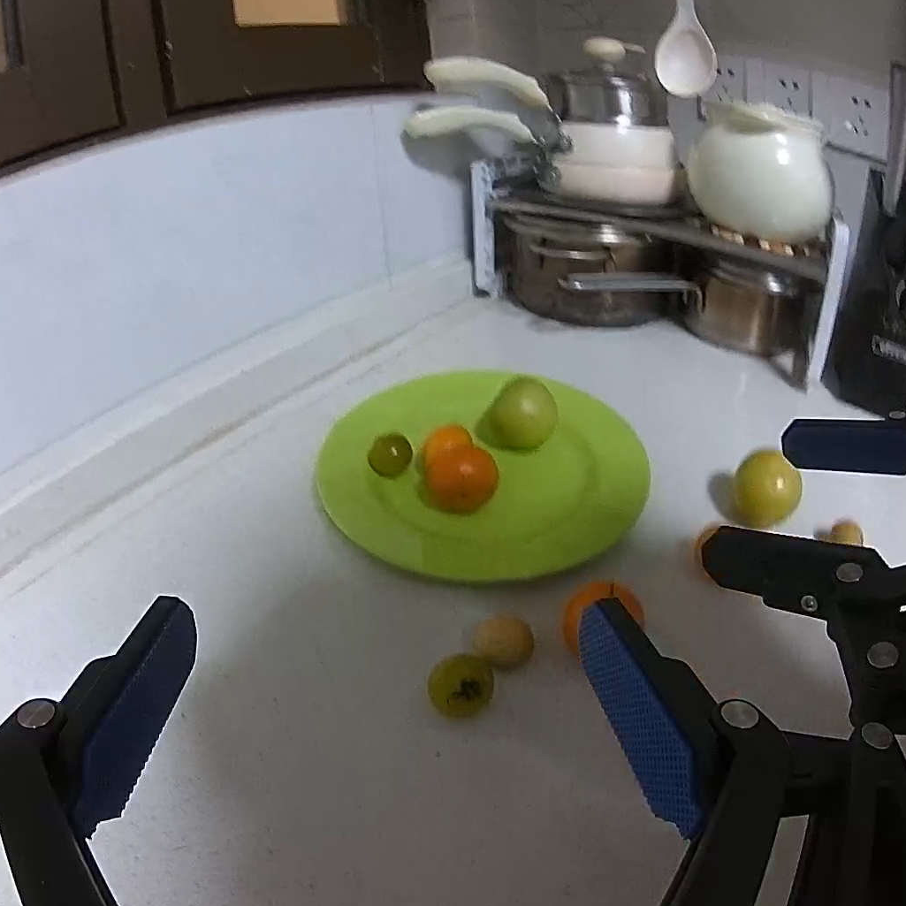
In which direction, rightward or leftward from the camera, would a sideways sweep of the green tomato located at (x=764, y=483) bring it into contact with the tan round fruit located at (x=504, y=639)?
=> leftward
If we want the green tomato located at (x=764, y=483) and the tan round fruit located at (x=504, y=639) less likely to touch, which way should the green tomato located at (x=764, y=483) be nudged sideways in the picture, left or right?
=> right
